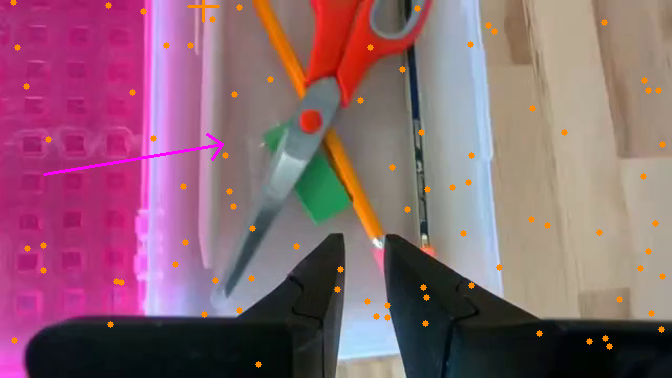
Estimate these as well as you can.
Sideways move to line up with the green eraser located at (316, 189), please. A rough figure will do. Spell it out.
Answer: left two centimetres
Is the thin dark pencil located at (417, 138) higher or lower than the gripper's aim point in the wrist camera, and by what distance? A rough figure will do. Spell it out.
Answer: up two centimetres
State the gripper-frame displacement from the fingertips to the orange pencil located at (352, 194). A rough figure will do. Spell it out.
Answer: left zero centimetres, then up zero centimetres, then forward five centimetres
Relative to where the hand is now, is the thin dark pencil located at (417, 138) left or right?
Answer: right
